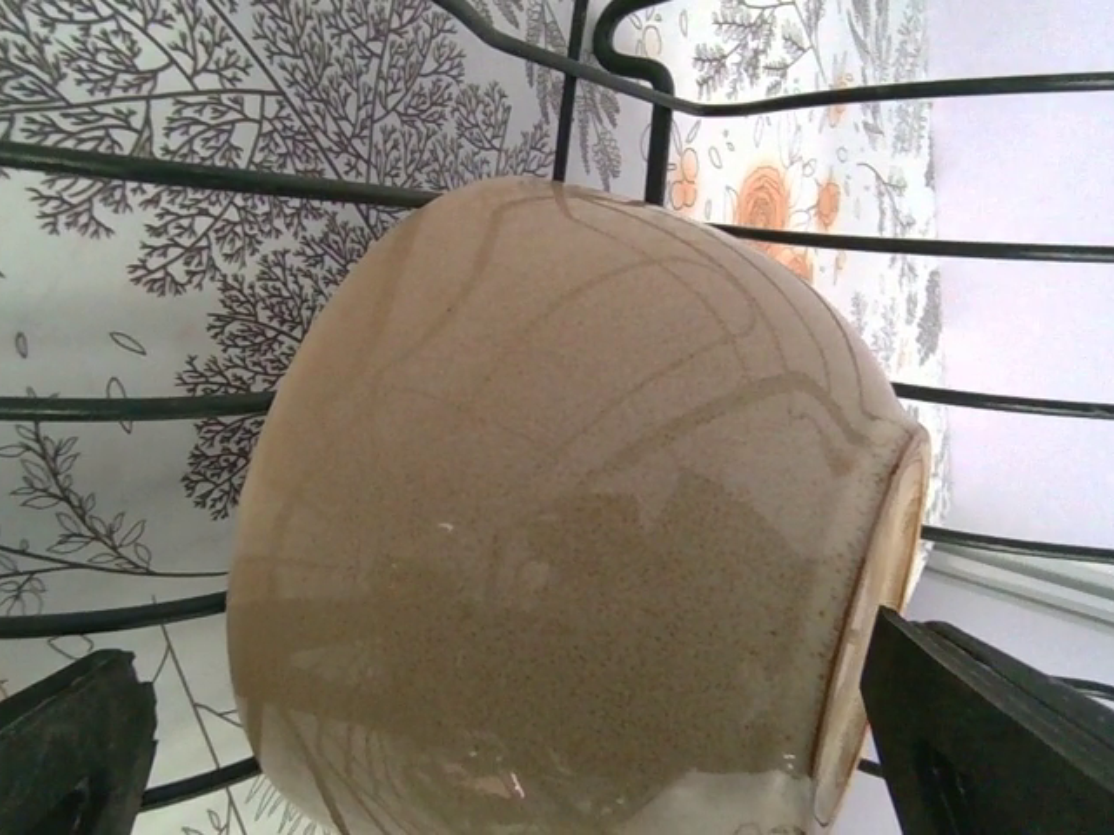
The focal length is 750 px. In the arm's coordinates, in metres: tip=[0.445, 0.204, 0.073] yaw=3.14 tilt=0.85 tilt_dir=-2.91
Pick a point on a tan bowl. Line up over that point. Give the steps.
Tan bowl: at (583, 491)
Going straight down, the gripper lands at: (507, 689)
Error right in the image ≈ -0.001 m
Error up in the image ≈ 0.030 m
Image right, in the arm's axes = (cos(yaw), sin(yaw)) = (cos(3.14), sin(3.14)) = (-1.000, 0.002)
Image up, in the arm's axes = (-sin(yaw), cos(yaw)) = (-0.002, -1.000)
Move = error right * image right + error up * image up = -0.001 * (-1.000, 0.002) + 0.030 * (-0.002, -1.000) = (0.001, -0.030) m
Target = tip + move = (0.445, 0.204) + (0.001, -0.030) = (0.446, 0.174) m
Distance to move = sqrt(0.001^2 + (-0.030)^2) = 0.030 m
Lined up to begin with (within 0.02 m)? 0.030 >= 0.02, so no
